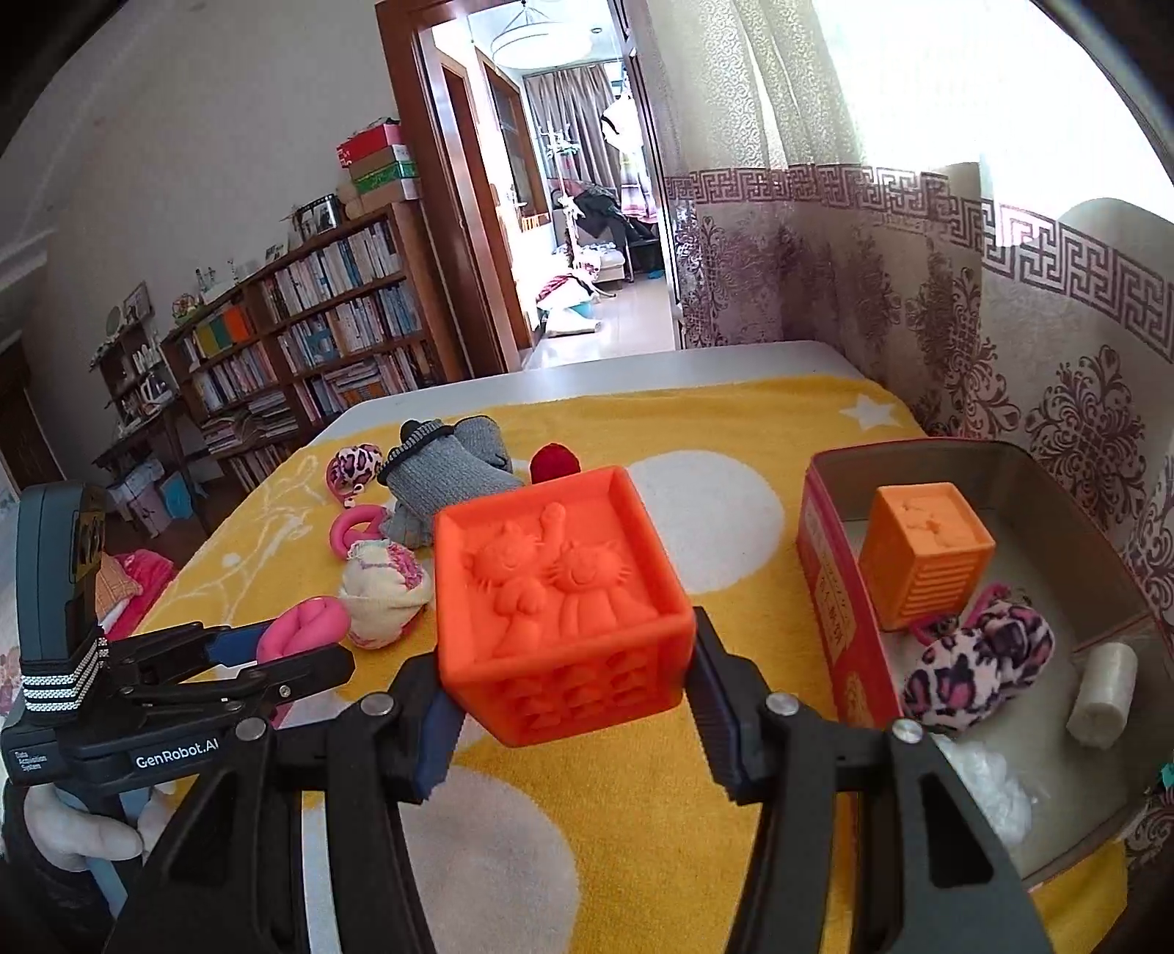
The orange cube at (564, 614) is the target. Does the red box at (376, 137) need to go farther from the camera or closer to it to reach it? Answer with one word.
closer
Is the orange cube at (564, 614) too wide to grasp if the fingers open to 0.02 meters? Write 1 for yes and 0 for no.
1
Looking at the picture, would you say the red box at (376, 137) is left or right of the orange cube at (564, 614)?
left
To place the red box at (376, 137) at the orange cube at (564, 614), would a person move it down or up in the picture?
down
